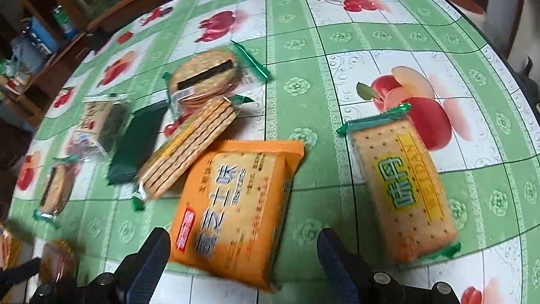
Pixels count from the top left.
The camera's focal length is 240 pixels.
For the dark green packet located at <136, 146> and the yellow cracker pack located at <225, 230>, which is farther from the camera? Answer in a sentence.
Measured from the camera, the farther of the dark green packet located at <136, 146> and the yellow cracker pack located at <225, 230> is the dark green packet.
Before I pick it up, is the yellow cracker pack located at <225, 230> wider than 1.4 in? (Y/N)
Y
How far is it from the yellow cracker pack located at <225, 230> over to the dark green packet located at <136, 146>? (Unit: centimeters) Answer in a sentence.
Measured point to point, the yellow cracker pack located at <225, 230> and the dark green packet located at <136, 146> are 13.7 cm apart.
